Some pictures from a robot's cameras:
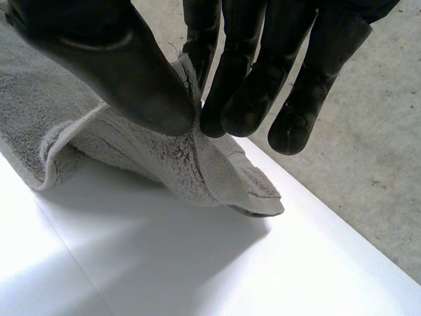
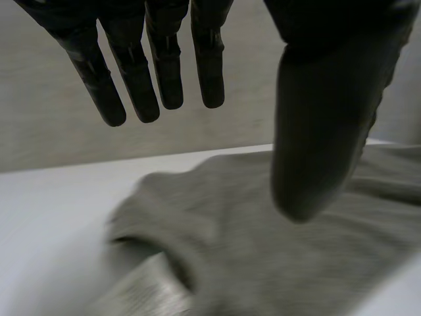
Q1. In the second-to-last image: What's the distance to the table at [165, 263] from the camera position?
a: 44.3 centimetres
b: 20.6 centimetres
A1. b: 20.6 centimetres

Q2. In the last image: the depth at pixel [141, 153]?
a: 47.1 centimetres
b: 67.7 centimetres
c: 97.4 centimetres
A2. b: 67.7 centimetres

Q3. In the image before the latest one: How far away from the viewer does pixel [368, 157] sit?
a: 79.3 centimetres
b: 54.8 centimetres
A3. b: 54.8 centimetres

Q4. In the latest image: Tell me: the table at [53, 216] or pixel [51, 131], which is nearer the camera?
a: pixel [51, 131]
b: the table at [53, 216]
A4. b: the table at [53, 216]

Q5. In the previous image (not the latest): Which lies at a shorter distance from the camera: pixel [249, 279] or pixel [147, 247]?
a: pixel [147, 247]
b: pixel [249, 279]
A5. a: pixel [147, 247]

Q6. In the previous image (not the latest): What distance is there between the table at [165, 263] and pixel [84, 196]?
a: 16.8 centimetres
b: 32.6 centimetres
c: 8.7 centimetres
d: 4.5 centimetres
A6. c: 8.7 centimetres

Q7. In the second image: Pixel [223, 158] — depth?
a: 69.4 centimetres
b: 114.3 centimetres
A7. a: 69.4 centimetres

